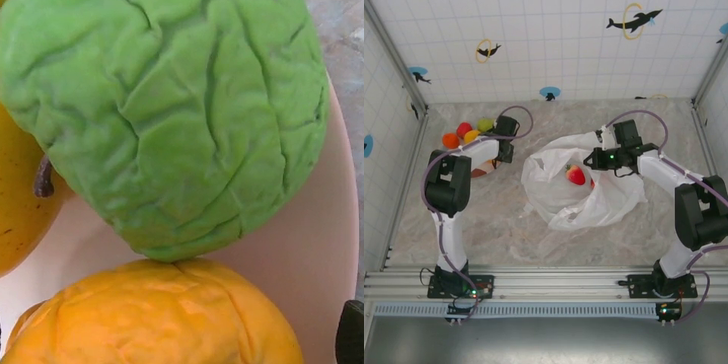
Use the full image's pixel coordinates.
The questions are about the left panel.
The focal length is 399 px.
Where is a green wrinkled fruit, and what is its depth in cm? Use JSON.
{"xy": [164, 84], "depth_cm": 5.9}
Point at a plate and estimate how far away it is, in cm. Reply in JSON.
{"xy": [316, 248], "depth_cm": 10.5}
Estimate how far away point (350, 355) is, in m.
0.089
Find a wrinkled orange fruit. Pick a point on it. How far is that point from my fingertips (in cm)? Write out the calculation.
Where the fingertips would meet: at (168, 324), depth ~ 9.6 cm
Wrinkled orange fruit: at (155, 349), depth ~ 6.4 cm
Forward = object depth - fingertip depth = 6.4 - 9.6 = -3.2 cm
Right of the fingertips ~ -0.3 cm
Down from the fingertips ~ -0.7 cm
Total distance = sqrt(forward**2 + right**2 + down**2) = sqrt((-3.2)**2 + (-0.3)**2 + (-0.7)**2) = 3.3 cm
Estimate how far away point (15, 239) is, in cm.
10.3
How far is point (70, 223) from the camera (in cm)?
14.5
